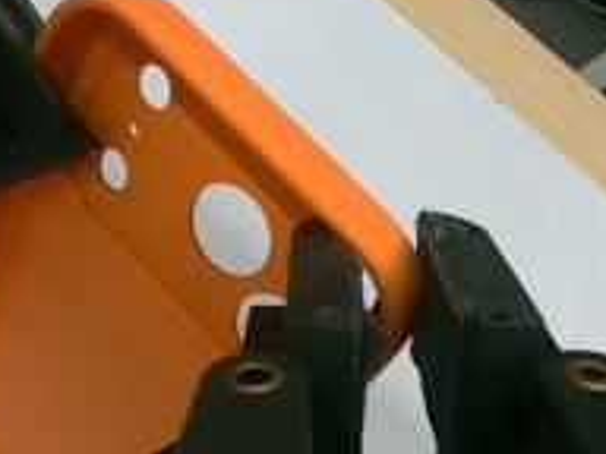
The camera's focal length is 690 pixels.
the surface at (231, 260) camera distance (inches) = 11.0
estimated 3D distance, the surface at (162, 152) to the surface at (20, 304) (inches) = 2.5
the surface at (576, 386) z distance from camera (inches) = 2.6
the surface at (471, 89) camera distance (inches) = 14.7
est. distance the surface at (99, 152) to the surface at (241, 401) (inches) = 2.3
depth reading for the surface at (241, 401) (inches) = 2.6
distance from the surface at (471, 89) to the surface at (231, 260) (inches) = 7.0
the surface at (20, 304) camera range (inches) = 5.7
